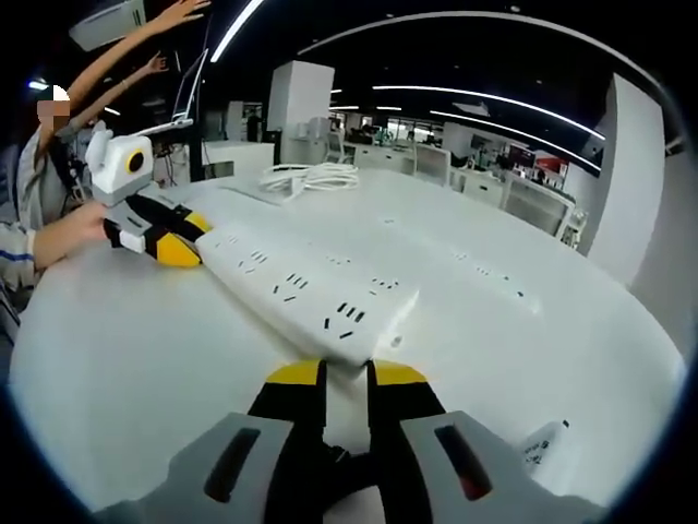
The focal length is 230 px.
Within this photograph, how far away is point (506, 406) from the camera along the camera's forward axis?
0.109 metres

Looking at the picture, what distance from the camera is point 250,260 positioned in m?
0.190

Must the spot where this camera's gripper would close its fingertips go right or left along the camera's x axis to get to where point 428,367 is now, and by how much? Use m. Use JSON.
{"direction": "right", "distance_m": 0.045}

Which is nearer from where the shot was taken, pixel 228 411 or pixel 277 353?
pixel 228 411

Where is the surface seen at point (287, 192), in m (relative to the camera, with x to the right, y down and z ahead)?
(-0.121, -0.139, 0.442)

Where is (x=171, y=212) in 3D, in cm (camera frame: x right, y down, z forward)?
(-20.5, -5.7, 20.8)

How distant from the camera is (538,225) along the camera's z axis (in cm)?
100.2

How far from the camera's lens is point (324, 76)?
3.743 meters

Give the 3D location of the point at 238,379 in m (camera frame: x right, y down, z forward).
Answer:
(-0.067, 0.072, 0.116)

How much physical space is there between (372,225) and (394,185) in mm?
375

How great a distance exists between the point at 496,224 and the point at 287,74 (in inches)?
197.87

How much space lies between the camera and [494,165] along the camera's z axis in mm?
3773

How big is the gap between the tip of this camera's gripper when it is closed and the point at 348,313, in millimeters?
30

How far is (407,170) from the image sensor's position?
2402mm

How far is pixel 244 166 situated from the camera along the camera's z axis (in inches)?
71.08

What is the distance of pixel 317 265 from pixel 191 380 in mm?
130

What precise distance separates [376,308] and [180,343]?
5.65 inches

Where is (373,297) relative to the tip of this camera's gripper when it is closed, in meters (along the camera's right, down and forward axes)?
(0.007, -0.031, 0.028)

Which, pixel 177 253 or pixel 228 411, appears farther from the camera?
pixel 177 253

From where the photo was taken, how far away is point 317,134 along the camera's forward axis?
11.762 ft

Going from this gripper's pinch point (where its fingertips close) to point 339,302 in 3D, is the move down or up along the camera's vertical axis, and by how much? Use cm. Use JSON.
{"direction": "up", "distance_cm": 2.7}

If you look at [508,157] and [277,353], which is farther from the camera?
[508,157]

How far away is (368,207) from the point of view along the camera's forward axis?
425mm

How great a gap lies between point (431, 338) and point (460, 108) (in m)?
5.538

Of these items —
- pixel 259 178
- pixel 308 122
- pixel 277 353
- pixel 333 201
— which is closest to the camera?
pixel 277 353

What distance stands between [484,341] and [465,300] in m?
0.056

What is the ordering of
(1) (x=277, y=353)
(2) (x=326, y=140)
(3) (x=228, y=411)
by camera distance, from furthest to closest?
(2) (x=326, y=140), (1) (x=277, y=353), (3) (x=228, y=411)
